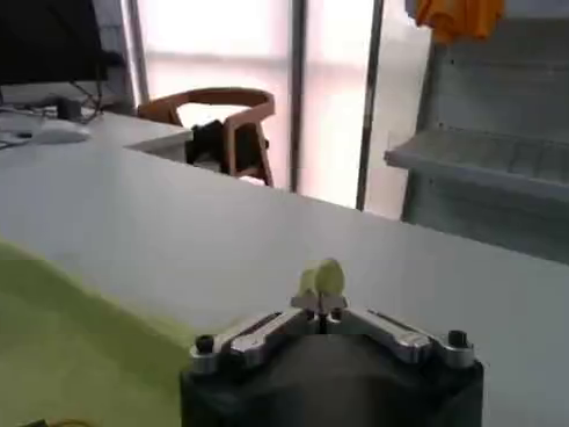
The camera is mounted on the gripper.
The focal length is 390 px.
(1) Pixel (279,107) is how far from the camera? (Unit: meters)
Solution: approx. 1.925 m
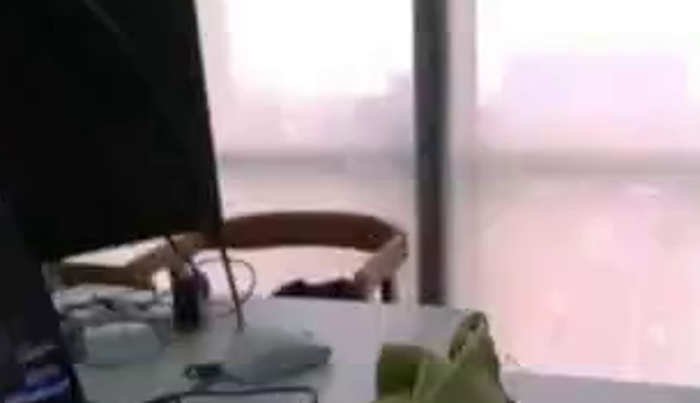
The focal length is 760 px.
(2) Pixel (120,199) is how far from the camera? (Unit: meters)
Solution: approx. 0.905 m
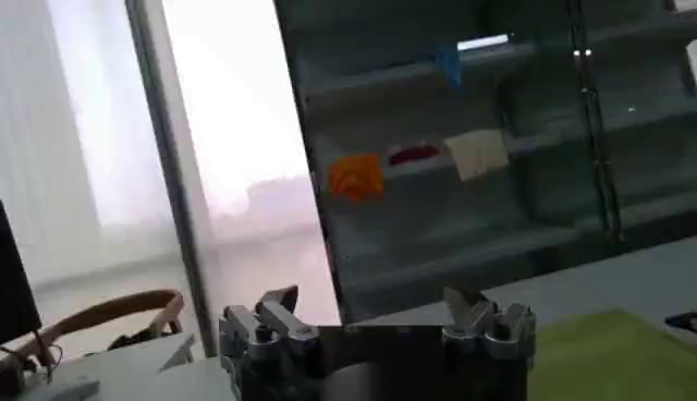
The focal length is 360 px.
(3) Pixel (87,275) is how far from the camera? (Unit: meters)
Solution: approx. 1.759 m
